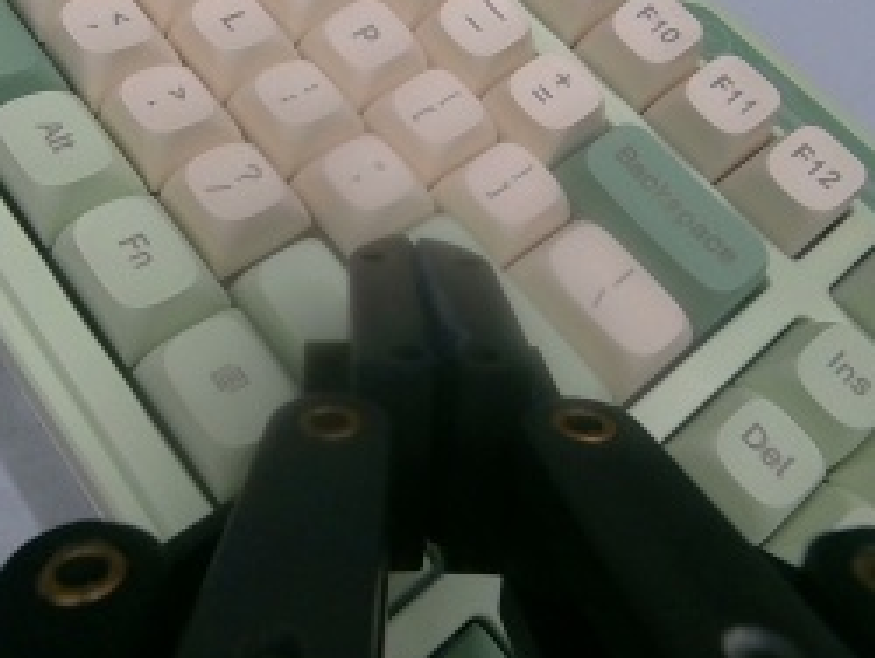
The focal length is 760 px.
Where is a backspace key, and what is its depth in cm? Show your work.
Location: (673, 225)
Endpoints: (593, 141), (740, 305)
Size in the image = sqrt((740 - 593)^2 + (305 - 141)^2) = 220 px
Real size ≈ 3.5 cm
Distance from the camera = focal length * real size / size in the image = 760 * 3.5 / 220 = 12.1 cm
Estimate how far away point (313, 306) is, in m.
0.099
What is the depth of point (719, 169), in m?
0.135
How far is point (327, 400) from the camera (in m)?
0.075
